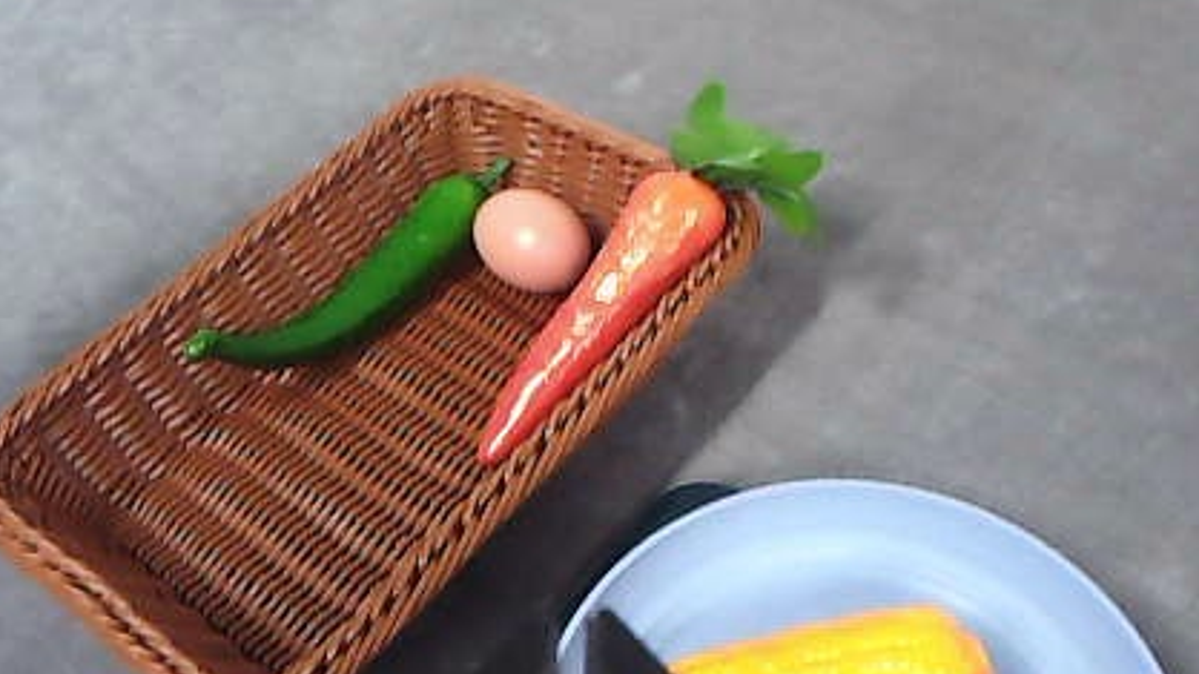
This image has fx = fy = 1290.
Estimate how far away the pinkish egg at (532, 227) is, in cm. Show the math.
True size ≈ 4.4 cm
Endpoints: (532, 190), (532, 291)
Size in pixels = 291 - 190 = 101 px
Depth = focal length · true size / size in pixels = 1290 · 4.4 / 101 = 56.2 cm
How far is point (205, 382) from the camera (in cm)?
54.6
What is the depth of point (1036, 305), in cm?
54.8
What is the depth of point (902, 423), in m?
0.518
